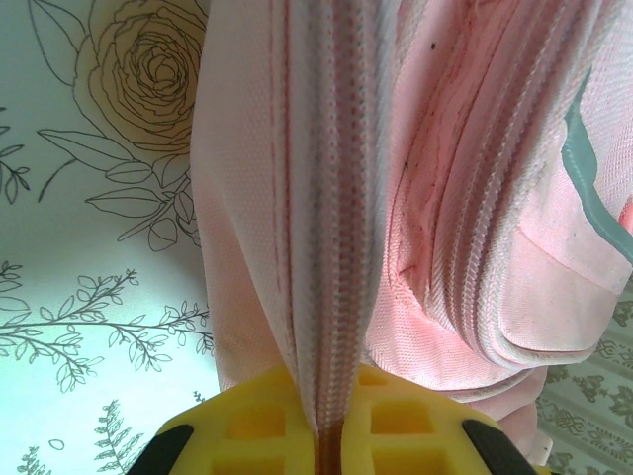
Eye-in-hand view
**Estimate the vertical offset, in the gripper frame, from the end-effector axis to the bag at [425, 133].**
5.4 cm up.

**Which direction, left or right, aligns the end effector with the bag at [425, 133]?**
Right.

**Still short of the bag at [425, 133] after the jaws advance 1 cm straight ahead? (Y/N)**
Y.

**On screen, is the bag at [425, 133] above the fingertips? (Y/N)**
Y.

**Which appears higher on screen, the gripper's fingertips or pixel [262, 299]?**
Pixel [262, 299].

